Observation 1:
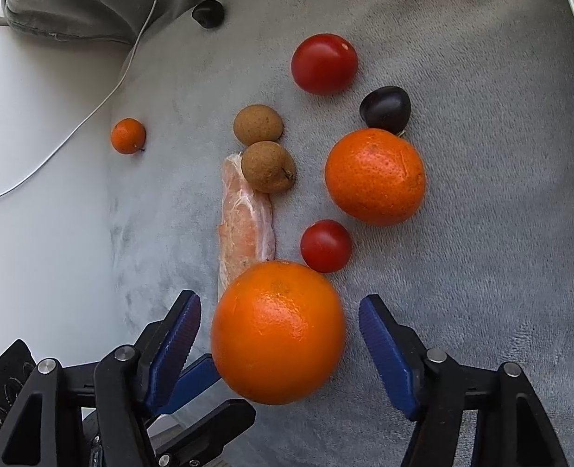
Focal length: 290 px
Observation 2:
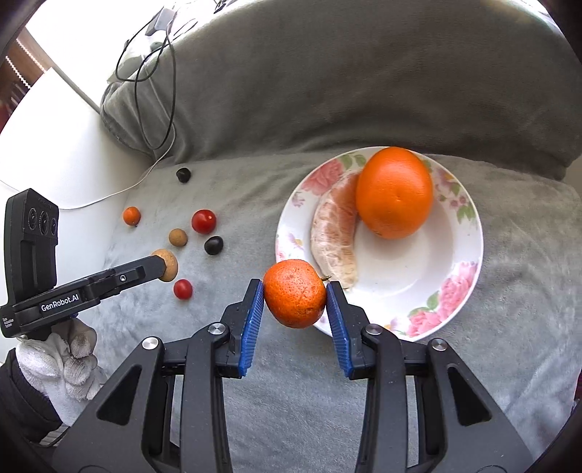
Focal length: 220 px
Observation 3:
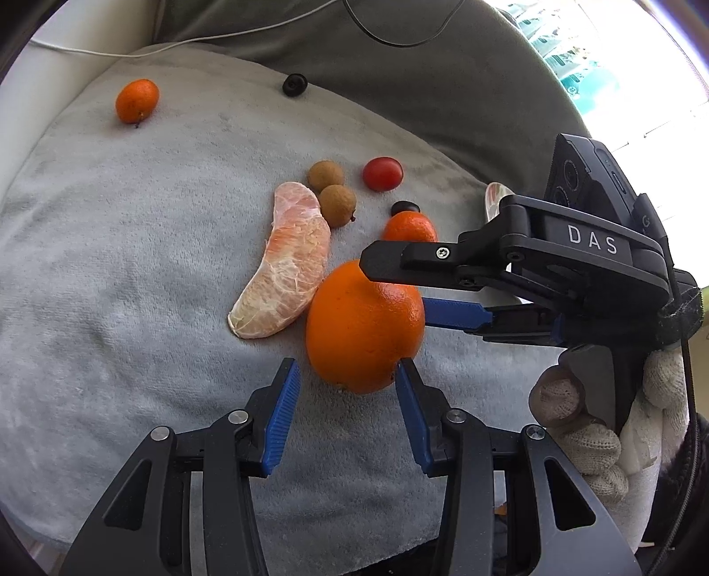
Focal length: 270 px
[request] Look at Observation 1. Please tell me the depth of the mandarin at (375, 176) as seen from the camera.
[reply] Depth: 9.3 centimeters.
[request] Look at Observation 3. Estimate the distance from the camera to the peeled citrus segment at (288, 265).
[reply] Looks like 15.1 centimeters.
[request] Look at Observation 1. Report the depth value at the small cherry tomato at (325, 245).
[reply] Estimated at 12.7 centimeters.
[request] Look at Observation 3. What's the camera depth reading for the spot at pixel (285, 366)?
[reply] Depth: 11.0 centimeters.
